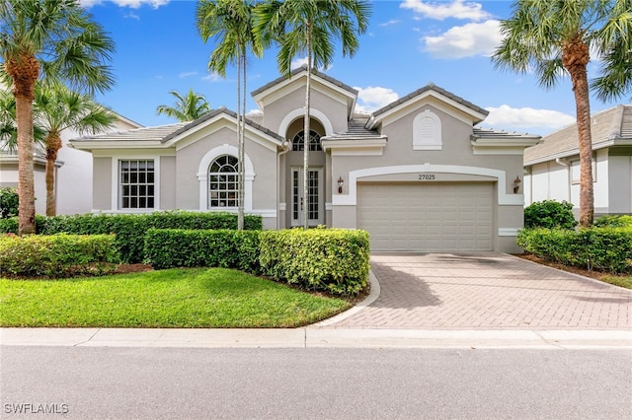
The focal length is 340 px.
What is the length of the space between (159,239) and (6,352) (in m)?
4.59

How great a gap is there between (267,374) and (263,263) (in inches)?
174

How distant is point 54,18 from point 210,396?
10.5 meters

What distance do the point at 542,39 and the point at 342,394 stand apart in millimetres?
12186

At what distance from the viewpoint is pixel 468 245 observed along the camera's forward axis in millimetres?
13266

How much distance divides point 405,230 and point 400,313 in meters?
7.26

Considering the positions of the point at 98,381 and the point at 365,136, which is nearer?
the point at 98,381

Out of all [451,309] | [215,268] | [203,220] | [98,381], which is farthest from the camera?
[203,220]

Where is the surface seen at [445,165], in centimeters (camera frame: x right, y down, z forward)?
(497, -172, 1308)

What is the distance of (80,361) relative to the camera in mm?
4492

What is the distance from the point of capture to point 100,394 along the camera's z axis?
367 centimetres

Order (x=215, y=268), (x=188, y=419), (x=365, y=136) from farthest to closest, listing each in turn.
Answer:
(x=365, y=136) > (x=215, y=268) > (x=188, y=419)

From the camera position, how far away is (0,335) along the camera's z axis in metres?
5.31

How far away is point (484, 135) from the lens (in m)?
13.1

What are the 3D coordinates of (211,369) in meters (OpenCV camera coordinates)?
(-1.31, 2.00, 4.29)

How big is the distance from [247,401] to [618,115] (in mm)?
21202

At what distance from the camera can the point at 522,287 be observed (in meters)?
8.25

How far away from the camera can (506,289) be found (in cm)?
807

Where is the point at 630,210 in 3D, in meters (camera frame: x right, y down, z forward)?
(13.78, 0.02, 14.98)

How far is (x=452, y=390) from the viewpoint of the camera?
3785 millimetres

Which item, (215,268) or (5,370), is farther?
(215,268)

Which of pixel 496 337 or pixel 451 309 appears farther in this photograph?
pixel 451 309

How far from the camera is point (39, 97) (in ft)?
45.3
